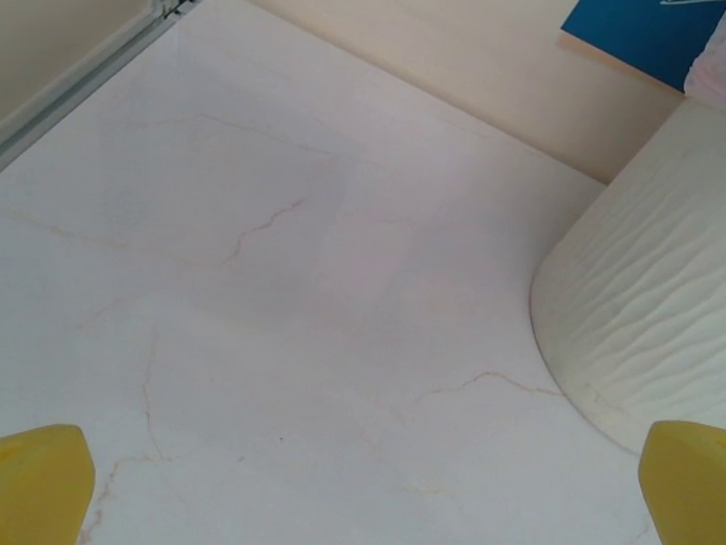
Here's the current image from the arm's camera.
[INFO] front-most of the spot at pixel (387, 152), the spot at pixel (204, 461): The spot at pixel (204, 461)
[INFO] the pale veined table at (258, 261) depth from viewpoint: 429 mm
[INFO] front-most of the spot at pixel (251, 249), the spot at pixel (132, 506): The spot at pixel (132, 506)
[INFO] the spot at pixel (137, 210) depth estimate: 419 mm
[INFO] distance camera to the spot at pixel (139, 290): 388 mm
[INFO] 3D dist the pale veined table at (258, 261) to the spot at pixel (314, 317): 63 mm
